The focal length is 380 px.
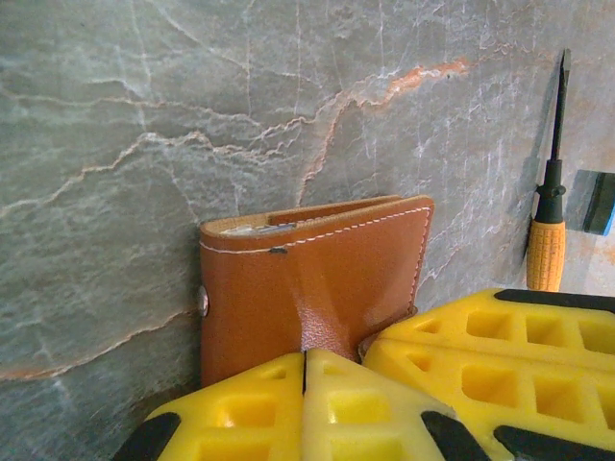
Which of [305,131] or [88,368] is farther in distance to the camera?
[305,131]

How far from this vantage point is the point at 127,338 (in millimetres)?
74

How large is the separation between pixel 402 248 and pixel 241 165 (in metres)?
0.053

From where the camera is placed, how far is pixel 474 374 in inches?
3.38

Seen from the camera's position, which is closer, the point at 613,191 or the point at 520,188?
the point at 520,188

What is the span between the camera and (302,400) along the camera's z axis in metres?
0.067

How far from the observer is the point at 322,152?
0.328ft

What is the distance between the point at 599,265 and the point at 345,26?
0.668m

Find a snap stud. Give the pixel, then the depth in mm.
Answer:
[203, 300], 77 mm

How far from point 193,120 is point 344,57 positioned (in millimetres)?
47

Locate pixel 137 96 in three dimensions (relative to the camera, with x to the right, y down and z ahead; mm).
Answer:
(-28, -23, 65)

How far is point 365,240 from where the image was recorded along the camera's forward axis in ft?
0.313

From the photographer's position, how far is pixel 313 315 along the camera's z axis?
0.089 m

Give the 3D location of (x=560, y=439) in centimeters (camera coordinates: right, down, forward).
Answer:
(4.7, 3.8, 6.8)

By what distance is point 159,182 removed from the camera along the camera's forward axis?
0.233ft

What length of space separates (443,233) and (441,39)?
7.8 centimetres

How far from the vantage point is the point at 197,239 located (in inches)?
3.13

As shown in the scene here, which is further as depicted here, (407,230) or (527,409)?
(407,230)
